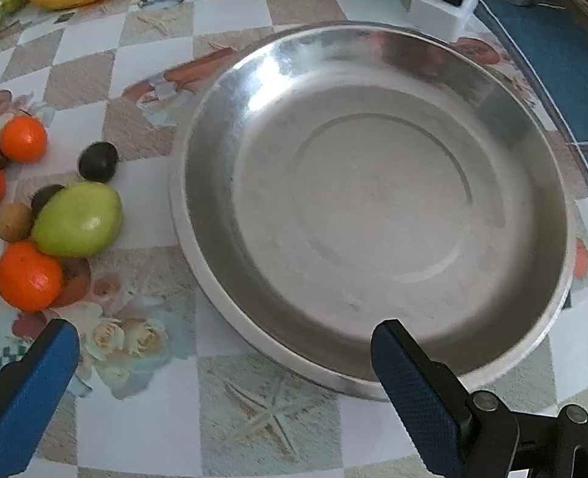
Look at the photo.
The distance from the camera to pixel (444, 284) is nineteen centimetres.
Pixel (213, 103) sits twenty centimetres from the camera.
The camera sees pixel (414, 171) at a depth of twenty-two centimetres.
Seen from the camera, pixel (312, 474) lies at a depth of fifteen centimetres.
